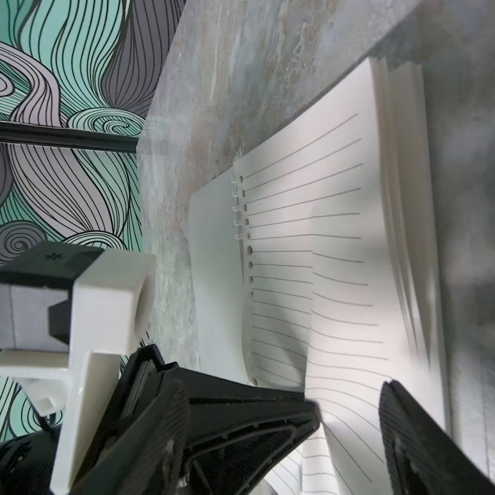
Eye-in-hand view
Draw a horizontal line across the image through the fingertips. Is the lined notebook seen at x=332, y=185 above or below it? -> In the image, the lined notebook seen at x=332, y=185 is above the fingertips.
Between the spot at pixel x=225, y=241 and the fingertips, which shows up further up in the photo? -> The spot at pixel x=225, y=241 is further up in the photo.
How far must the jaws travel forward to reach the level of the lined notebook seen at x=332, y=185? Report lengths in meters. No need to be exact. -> 0.08 meters from the fingertips.
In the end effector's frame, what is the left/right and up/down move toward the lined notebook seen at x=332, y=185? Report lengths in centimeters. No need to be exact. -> Shift 3 centimeters right and 4 centimeters up.
